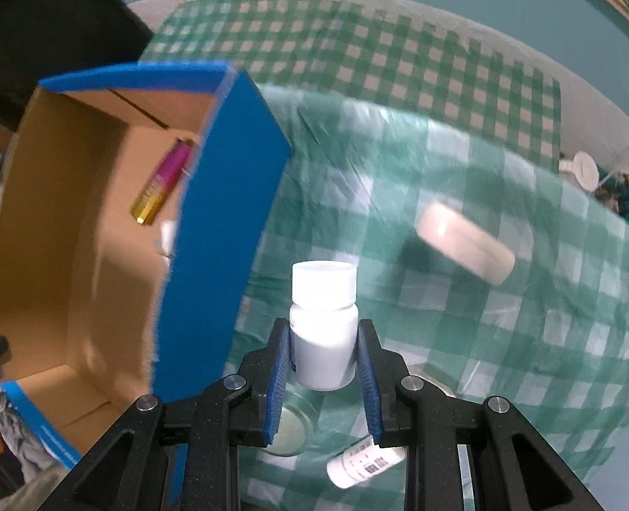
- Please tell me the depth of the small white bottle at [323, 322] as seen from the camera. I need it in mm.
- 105 mm
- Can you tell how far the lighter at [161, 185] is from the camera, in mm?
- 214 mm
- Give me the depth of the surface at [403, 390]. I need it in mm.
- 71 mm
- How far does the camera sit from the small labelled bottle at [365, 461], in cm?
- 17.2 cm
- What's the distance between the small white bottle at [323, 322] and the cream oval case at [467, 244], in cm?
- 10.9 cm
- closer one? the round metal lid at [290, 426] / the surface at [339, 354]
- The surface at [339, 354]
